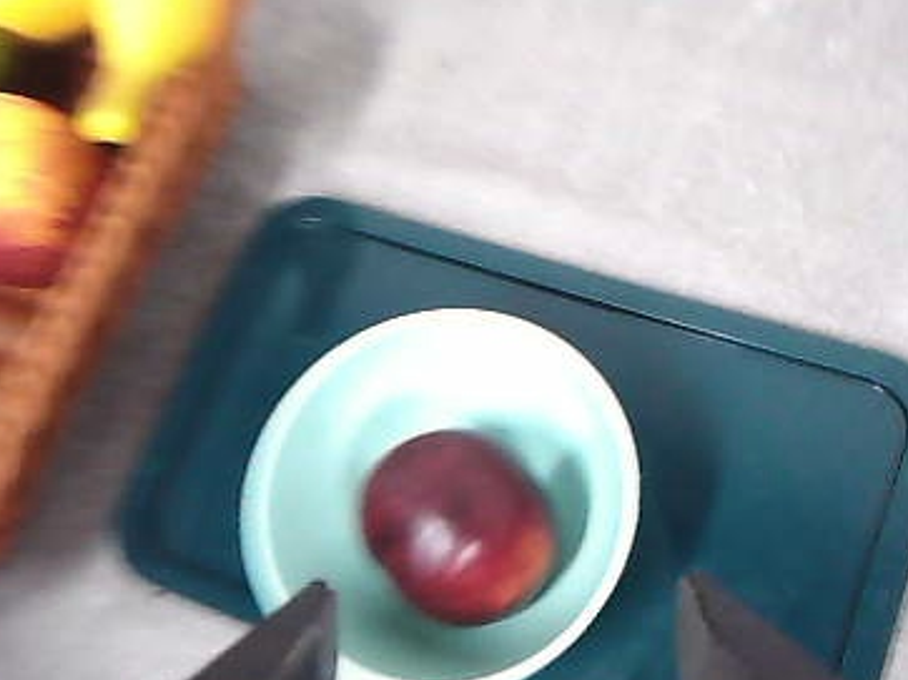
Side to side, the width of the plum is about 0.053 meters.
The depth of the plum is 0.333 meters.
